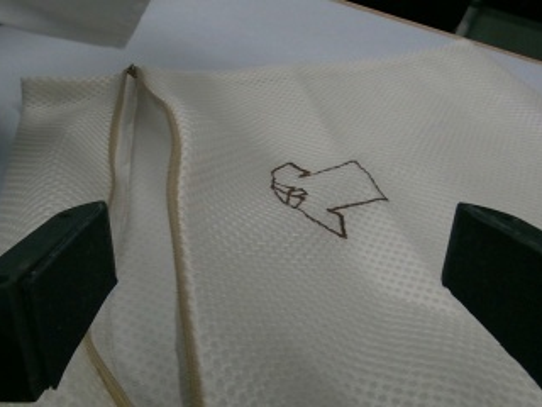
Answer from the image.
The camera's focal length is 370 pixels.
Given the spot at pixel (60, 285) and the spot at pixel (276, 153), return the one farther from the camera.
=> The spot at pixel (276, 153).
Which is the closer of the two, the spot at pixel (127, 307) or the spot at pixel (293, 27)?
=> The spot at pixel (127, 307).
From the camera, how far is the spot at pixel (11, 214) (centimetres)?
=> Approximately 16.3 cm.
How far from the camera would you say the spot at pixel (298, 92) is (centimetres)?
=> Approximately 27.0 cm.
Tell me the distance between the spot at pixel (127, 307) and the spot at pixel (254, 116). Give it in centimetres.
=> Approximately 15.1 cm.
How far does the spot at pixel (254, 116) lie from the point of view of this shot (centimetres)?
=> Approximately 24.8 cm.
Checking: how far is the spot at pixel (11, 214) from the spot at pixel (276, 153) (centimetres)?
=> Approximately 14.4 cm.
